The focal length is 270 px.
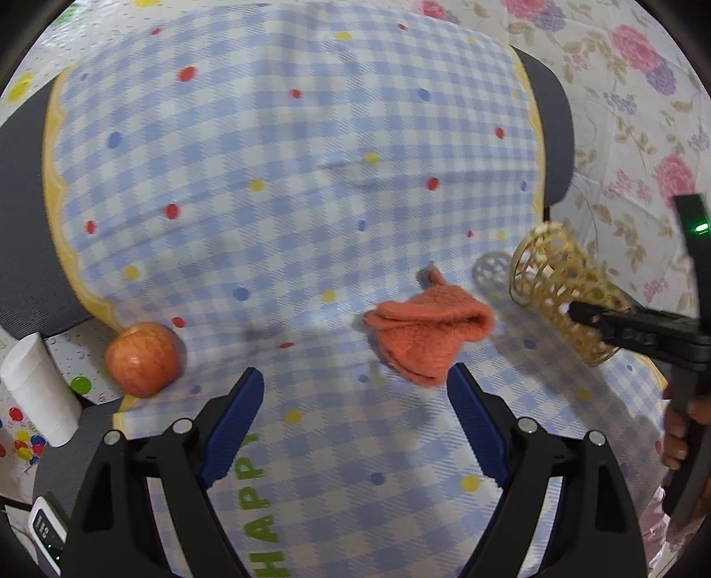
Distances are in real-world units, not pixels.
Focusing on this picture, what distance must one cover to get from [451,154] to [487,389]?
23.5cm

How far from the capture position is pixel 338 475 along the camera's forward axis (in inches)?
5.75

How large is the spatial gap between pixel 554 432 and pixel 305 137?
0.313 meters

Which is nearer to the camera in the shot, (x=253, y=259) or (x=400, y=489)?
(x=400, y=489)

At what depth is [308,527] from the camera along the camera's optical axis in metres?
0.120

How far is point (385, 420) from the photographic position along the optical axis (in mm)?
186

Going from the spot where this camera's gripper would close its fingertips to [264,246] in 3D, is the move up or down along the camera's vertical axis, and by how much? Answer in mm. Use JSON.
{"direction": "up", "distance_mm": 81}

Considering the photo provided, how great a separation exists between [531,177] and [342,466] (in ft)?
1.324

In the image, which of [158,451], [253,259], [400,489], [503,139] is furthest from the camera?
[503,139]

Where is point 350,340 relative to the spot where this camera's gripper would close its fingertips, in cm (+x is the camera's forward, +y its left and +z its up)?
(13.3, 0.4, -0.4)

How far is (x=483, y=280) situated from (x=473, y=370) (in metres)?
0.158

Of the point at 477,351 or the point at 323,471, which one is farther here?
the point at 477,351

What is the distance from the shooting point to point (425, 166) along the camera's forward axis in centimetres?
24.9

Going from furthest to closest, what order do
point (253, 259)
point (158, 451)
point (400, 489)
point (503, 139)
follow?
point (503, 139) → point (253, 259) → point (400, 489) → point (158, 451)

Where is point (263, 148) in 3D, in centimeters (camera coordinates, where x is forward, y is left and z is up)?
(18.0, 7.1, 11.7)

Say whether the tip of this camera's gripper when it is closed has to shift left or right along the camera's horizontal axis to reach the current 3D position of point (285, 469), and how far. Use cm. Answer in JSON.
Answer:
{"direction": "left", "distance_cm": 4.6}

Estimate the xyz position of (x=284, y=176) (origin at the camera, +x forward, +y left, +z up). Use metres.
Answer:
(0.200, 0.057, 0.099)

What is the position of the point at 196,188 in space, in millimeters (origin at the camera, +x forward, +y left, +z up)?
(170, 120, 84)

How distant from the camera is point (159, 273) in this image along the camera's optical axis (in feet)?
0.632

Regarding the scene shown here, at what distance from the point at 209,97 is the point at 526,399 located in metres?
0.344

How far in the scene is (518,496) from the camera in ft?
0.144

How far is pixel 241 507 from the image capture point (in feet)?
0.425

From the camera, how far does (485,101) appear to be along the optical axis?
236 mm

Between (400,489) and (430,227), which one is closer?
(400,489)

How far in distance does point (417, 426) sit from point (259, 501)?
121 millimetres

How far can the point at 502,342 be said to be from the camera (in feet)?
0.775

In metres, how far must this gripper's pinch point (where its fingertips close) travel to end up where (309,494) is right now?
0.090
